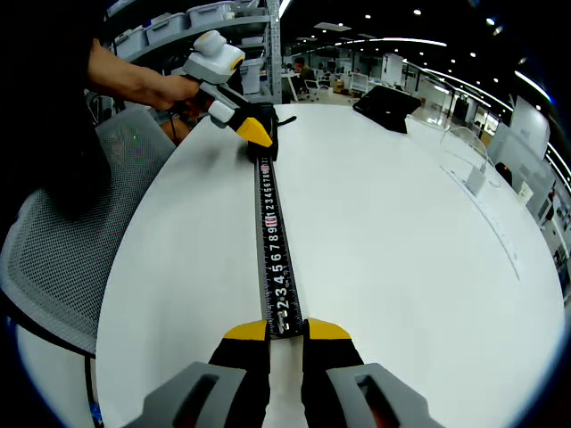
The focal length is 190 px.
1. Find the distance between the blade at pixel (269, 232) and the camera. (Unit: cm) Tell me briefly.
It's about 16.6 cm away.
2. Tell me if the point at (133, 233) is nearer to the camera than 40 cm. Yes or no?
yes
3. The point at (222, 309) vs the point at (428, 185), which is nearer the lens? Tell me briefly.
It looks like the point at (222, 309) is nearer.
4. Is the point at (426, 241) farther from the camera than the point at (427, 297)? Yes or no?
yes
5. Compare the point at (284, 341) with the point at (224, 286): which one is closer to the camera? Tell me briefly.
The point at (284, 341) is closest.
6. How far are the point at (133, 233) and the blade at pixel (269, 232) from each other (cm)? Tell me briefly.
The distance is about 18.0 cm.
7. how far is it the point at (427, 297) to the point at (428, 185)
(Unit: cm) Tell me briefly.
My estimate is 20.9 cm.
